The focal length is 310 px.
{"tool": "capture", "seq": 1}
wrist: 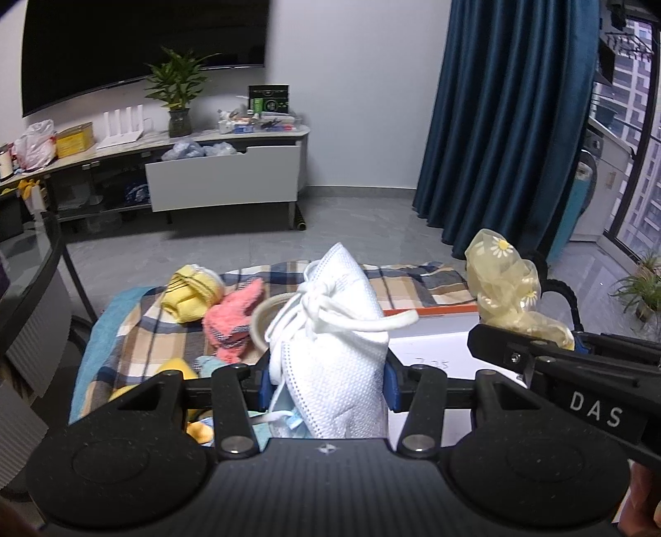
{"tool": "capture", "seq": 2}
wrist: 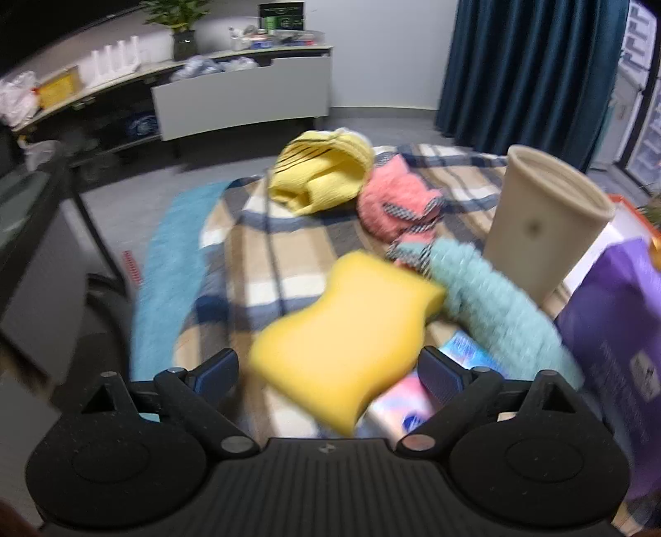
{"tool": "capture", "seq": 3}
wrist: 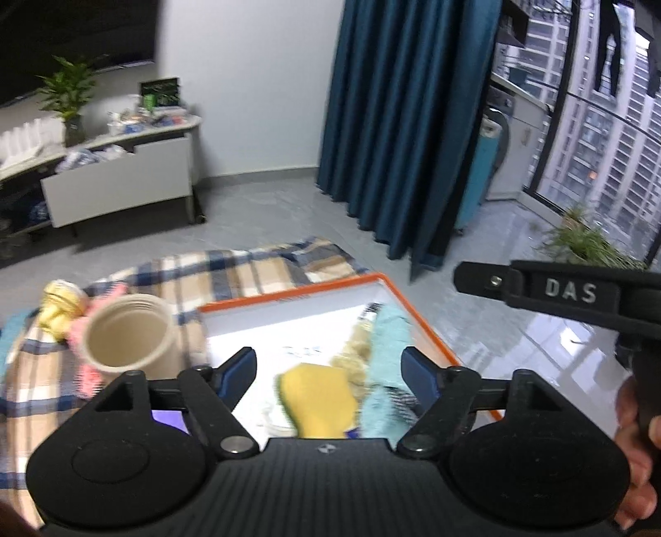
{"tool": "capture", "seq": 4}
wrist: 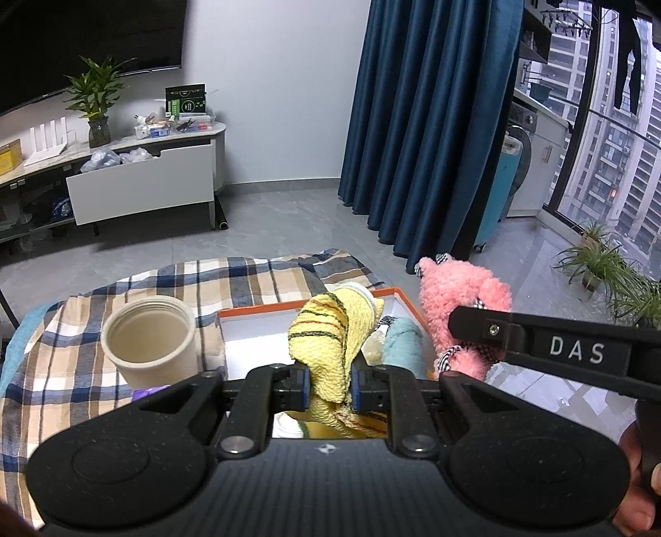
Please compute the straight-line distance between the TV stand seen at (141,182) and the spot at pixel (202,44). About 0.624 meters, straight-line.
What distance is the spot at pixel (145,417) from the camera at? 0.063 meters from the camera.
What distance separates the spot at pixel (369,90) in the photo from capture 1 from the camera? Looks like 1.128 meters.
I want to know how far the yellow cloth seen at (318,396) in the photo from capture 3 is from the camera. 0.180 meters from the camera.
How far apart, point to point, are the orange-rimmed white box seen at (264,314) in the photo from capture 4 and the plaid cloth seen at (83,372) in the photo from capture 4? I get 0.204 meters.
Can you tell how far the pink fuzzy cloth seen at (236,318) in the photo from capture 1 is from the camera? It's about 0.290 meters away.
